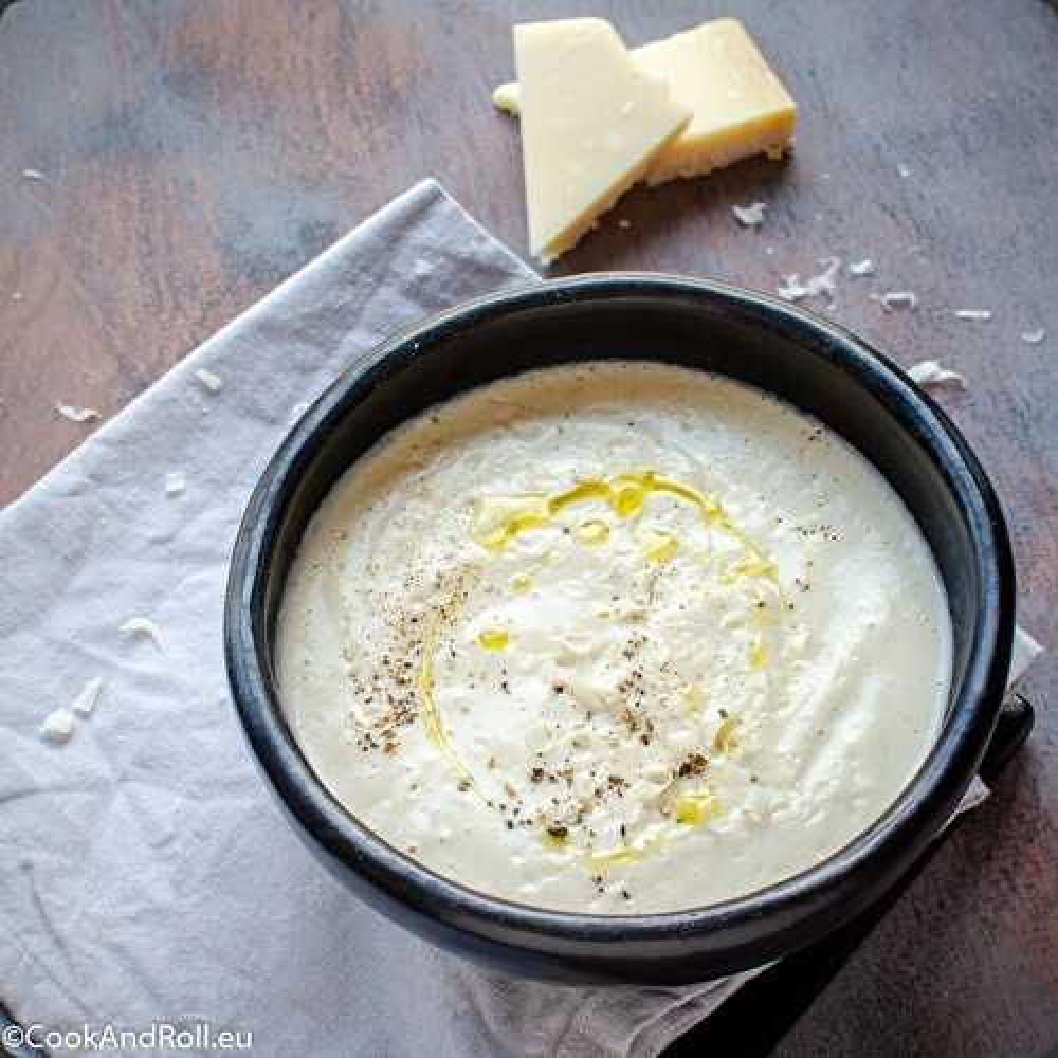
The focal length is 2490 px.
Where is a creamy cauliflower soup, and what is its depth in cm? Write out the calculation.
Location: (612, 642)
Edges: (282, 635), (949, 648)
Size in pixels = sqrt((949 - 282)^2 + (648 - 635)^2) = 667 px
True size: about 13.3 cm
Distance from the camera = focal length * true size / size in pixels = 2490 * 13.3 / 667 = 49.7 cm
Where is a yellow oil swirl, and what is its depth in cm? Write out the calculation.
Location: (661, 551)
Edges: (576, 851), (610, 479)
Size in pixels = sqrt((610 - 576)^2 + (851 - 479)^2) = 374 px
True size: about 7.7 cm
Distance from the camera = focal length * true size / size in pixels = 2490 * 7.7 / 374 = 51.3 cm
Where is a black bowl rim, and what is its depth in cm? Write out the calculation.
Location: (631, 927)
Edges: (231, 667), (1012, 629)
Size in pixels = sqrt((1012 - 231)^2 + (667 - 629)^2) = 782 px
True size: about 14.7 cm
Distance from the camera = focal length * true size / size in pixels = 2490 * 14.7 / 782 = 46.8 cm
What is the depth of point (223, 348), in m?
0.59
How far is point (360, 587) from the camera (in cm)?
51.3
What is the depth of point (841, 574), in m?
0.51
